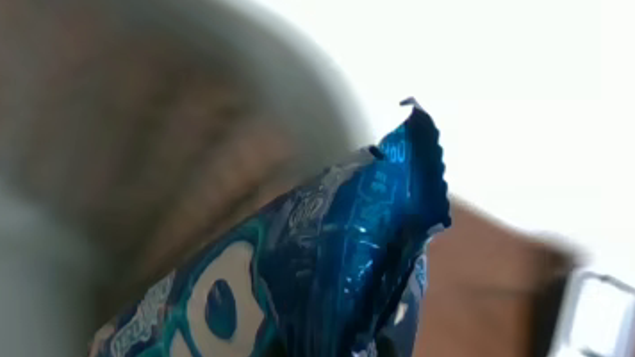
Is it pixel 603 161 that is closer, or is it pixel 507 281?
pixel 603 161

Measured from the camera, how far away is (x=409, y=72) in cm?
52.3

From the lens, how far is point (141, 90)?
0.289 m

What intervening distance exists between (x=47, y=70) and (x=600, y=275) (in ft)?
1.765

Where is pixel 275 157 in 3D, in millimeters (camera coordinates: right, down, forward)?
(-20, -10, 271)

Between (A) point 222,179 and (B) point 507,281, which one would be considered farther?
(B) point 507,281

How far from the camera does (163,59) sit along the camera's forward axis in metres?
0.270

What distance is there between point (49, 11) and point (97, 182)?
0.417 feet

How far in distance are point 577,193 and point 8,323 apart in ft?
1.723

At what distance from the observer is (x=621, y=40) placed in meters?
0.446

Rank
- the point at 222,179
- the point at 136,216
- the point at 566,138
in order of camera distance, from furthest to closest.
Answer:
the point at 566,138
the point at 136,216
the point at 222,179

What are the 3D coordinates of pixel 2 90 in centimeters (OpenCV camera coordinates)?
(-17.6, -4.9, 32.1)

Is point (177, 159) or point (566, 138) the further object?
point (566, 138)

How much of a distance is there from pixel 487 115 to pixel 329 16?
17.5cm

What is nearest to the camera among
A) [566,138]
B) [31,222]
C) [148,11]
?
[148,11]

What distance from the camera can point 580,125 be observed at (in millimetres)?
522

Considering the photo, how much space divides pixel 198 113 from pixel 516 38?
0.967 feet

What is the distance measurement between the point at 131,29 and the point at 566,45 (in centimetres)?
34.9

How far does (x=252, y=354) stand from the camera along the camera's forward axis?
93 millimetres

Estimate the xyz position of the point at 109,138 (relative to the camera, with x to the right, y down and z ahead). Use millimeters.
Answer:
(-117, -23, 325)

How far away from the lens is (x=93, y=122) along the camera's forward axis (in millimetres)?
320

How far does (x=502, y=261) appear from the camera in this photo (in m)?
0.658

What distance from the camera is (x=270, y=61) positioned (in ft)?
0.844
